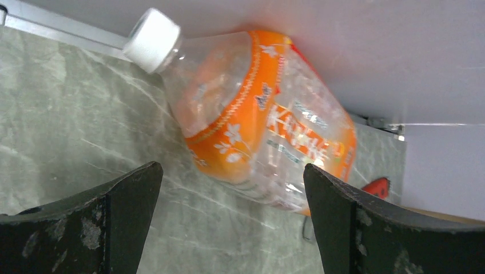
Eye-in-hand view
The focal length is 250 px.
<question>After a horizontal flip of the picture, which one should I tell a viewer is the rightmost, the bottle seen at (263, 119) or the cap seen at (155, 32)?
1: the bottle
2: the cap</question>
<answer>2</answer>
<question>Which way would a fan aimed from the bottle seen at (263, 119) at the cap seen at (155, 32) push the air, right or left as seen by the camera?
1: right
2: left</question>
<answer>2</answer>
